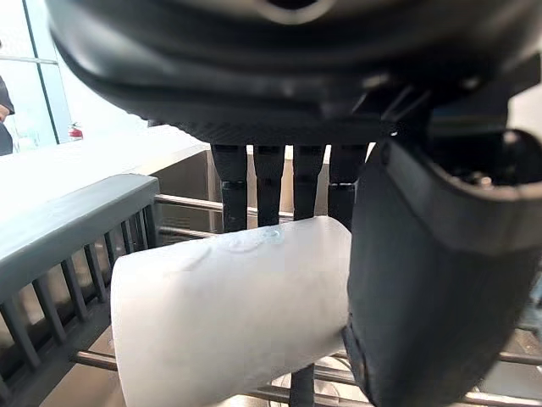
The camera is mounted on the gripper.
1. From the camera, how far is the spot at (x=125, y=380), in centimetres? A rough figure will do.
7
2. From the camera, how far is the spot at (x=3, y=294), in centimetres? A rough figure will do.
11
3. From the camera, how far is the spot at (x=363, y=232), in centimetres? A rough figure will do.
6
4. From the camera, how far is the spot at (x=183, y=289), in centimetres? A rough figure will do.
8
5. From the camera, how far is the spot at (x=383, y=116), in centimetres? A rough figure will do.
5
